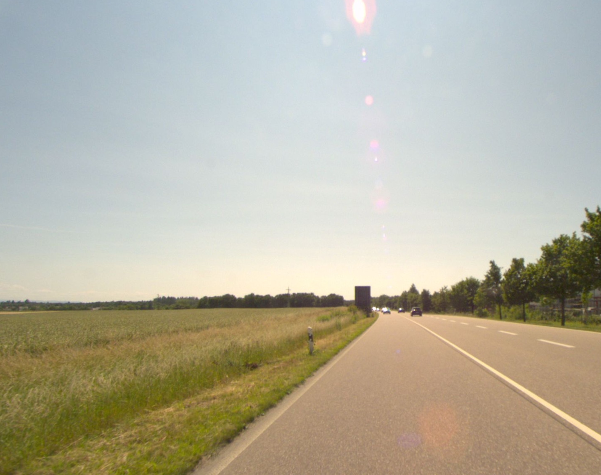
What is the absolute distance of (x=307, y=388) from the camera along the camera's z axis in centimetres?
790

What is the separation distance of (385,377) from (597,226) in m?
20.2

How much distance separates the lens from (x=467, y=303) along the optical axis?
222 ft

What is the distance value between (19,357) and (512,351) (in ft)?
50.2

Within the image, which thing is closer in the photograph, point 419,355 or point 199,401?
point 199,401

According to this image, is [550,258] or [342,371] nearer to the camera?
[342,371]

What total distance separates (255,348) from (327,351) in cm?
266

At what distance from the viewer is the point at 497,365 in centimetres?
874

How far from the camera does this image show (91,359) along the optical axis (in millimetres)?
14492

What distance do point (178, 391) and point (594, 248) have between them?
25.5 metres

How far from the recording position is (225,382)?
30.8ft

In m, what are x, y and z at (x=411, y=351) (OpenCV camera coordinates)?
(3.94, 4.02, 12.79)

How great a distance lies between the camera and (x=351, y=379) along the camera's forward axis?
8.66 meters

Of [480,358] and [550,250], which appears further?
[550,250]

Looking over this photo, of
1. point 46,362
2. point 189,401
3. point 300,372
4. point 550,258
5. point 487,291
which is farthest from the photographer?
point 487,291

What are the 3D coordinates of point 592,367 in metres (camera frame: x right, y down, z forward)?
(7.15, 3.06, 7.72)

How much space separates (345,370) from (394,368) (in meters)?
1.32

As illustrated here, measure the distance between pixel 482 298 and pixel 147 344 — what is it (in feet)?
178

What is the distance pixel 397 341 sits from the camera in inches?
668

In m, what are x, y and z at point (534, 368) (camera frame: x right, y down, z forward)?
(5.74, 3.14, 8.09)

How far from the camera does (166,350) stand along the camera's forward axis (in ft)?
54.6

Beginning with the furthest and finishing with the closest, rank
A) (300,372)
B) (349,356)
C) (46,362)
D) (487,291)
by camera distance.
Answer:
(487,291), (46,362), (349,356), (300,372)

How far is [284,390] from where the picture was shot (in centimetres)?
755
